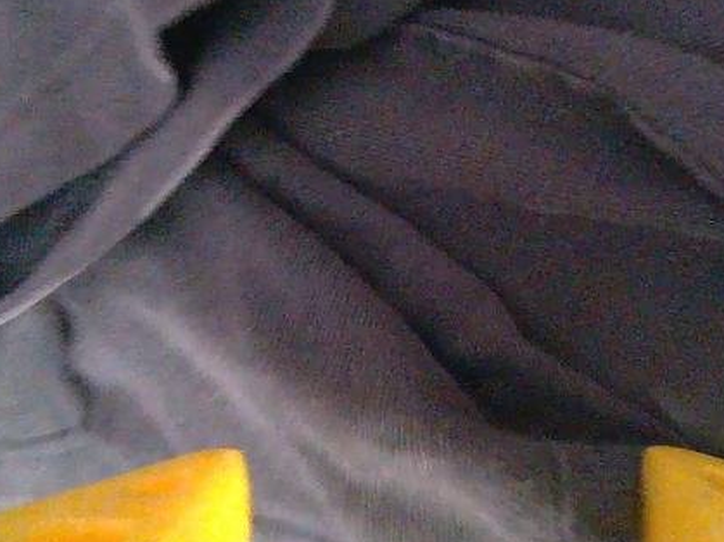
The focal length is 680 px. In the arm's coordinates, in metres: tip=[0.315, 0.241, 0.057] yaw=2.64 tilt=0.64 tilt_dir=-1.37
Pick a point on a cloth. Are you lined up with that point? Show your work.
Cloth: pixel (436, 166)
Where the gripper would land, going straight down: (464, 463)
Offset right in the picture ≈ -0.008 m
Offset up in the picture ≈ 0.045 m
Picture right, in the arm's axes = (cos(yaw), sin(yaw)) = (cos(2.64), sin(2.64)) = (-0.877, 0.481)
Picture up, in the arm's axes = (-sin(yaw), cos(yaw)) = (-0.481, -0.877)
Move = offset right × picture right + offset up × picture up = -0.008 × (-0.877, 0.481) + 0.045 × (-0.481, -0.877) = (-0.015, -0.043) m
Goal = tip + move = (0.315, 0.241) + (-0.015, -0.043) = (0.300, 0.198) m
Distance to move = √((-0.015)² + (-0.043)²) = 0.046 m
Lined up (within 0.02 m)? 0.046 ≥ 0.02, so no
